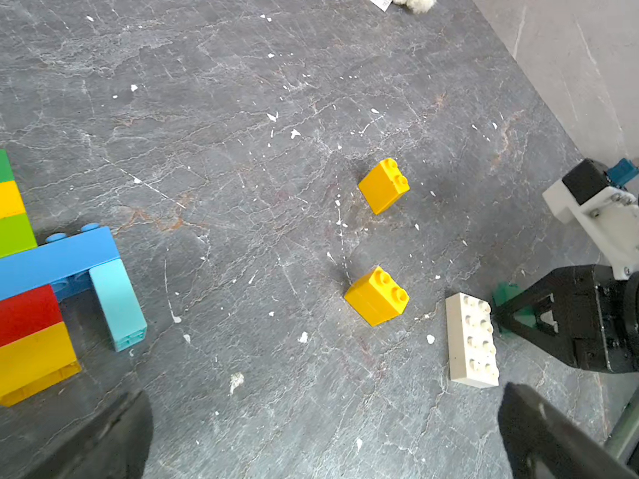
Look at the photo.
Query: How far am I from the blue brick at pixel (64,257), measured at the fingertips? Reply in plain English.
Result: Right now, the blue brick at pixel (64,257) is 6.4 in from the gripper tips.
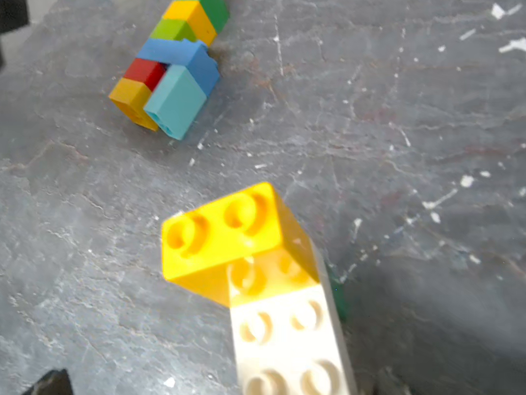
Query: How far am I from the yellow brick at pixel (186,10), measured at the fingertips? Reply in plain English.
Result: Right now, the yellow brick at pixel (186,10) is 9.8 in from the gripper tips.
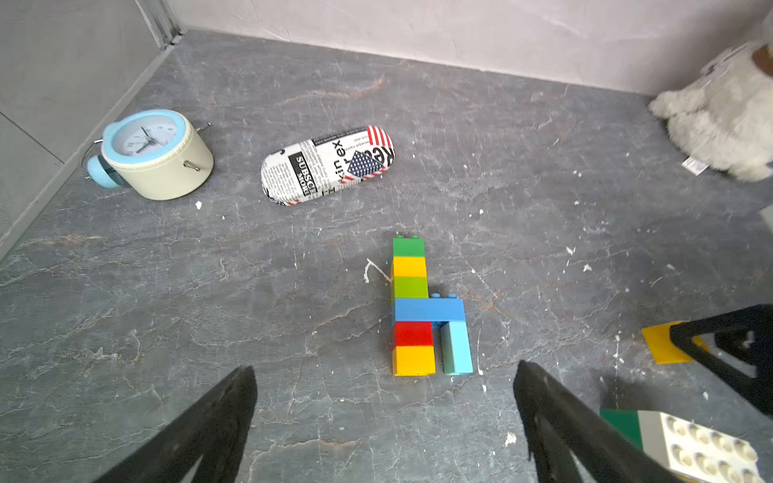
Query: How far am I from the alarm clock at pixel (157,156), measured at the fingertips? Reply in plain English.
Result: Right now, the alarm clock at pixel (157,156) is 12.0 in from the gripper tips.
